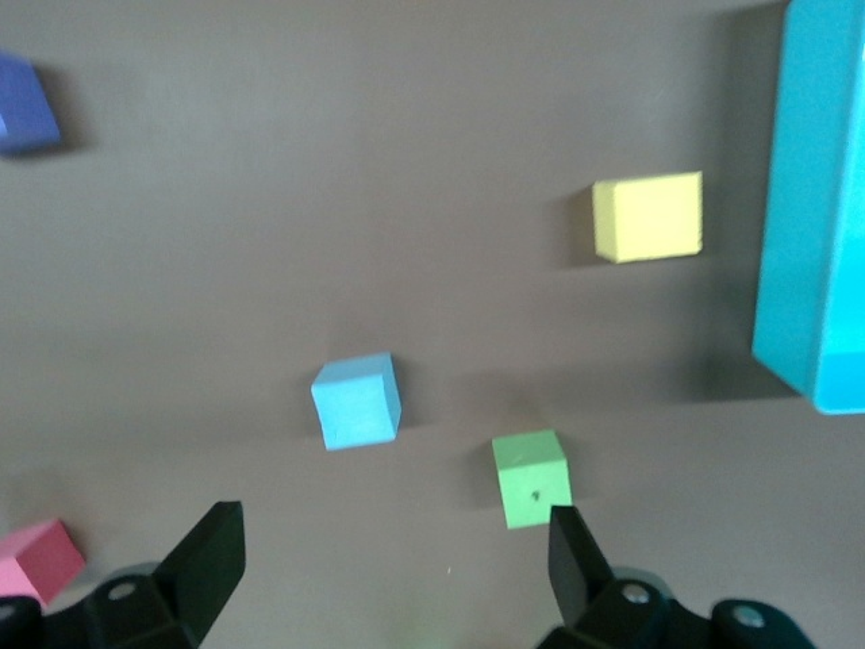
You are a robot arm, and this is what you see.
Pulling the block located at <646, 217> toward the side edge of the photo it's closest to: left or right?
right
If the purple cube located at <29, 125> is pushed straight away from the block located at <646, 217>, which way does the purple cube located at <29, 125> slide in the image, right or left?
left
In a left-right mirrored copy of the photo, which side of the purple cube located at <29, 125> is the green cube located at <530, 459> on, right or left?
left
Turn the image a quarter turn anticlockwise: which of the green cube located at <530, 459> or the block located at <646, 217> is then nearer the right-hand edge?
the green cube
